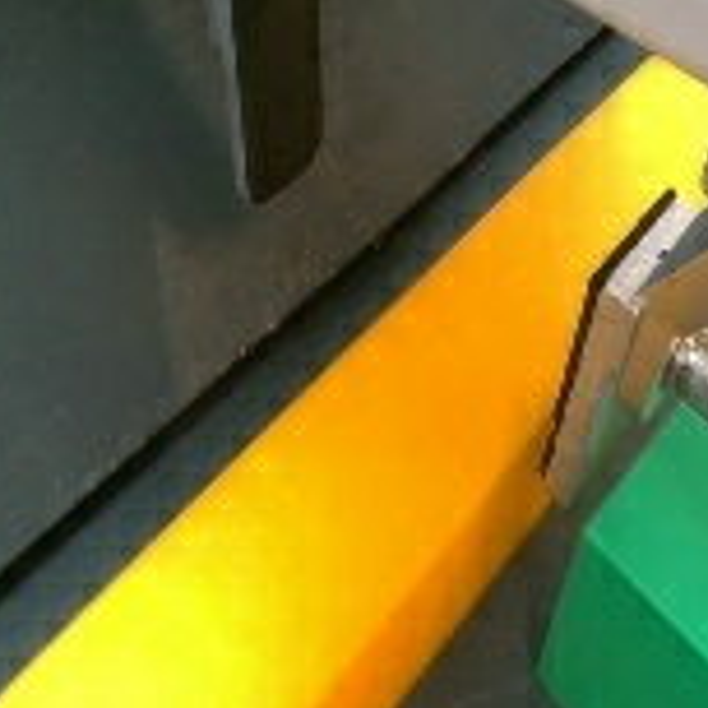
Answer this for the image: point (25, 446) closer to the camera than point (340, 488)?
a. No
b. Yes
a. No
Answer this for the image: point (474, 201) closer to the camera than point (659, 293)?
a. Yes
b. No
b. No
What is the Euclidean distance between point (25, 446) and point (636, 307)?
a. 2.3 inches
b. 5.0 inches
b. 5.0 inches
Compute the norm of the vector from point (340, 488) to point (474, 201).
a. 4.6 inches
b. 15.0 inches
c. 26.9 inches
d. 8.3 inches
a. 4.6 inches
In three-dimensional space, how far apart are point (659, 293) and point (182, 566)?
a. 2.1 inches
b. 1.3 inches
c. 3.3 inches
d. 0.8 inches
c. 3.3 inches
Depth reading at point (636, 307)?
a. 2.4 inches
b. 1.4 inches
c. 0.8 inches
d. 4.2 inches
d. 4.2 inches
Point (349, 622): less than 10 inches from camera?
a. No
b. Yes
b. Yes
How far away from the viewer does point (182, 566) sit?
a. 7.4 inches
b. 4.8 inches
c. 3.2 inches
d. 11.3 inches
b. 4.8 inches
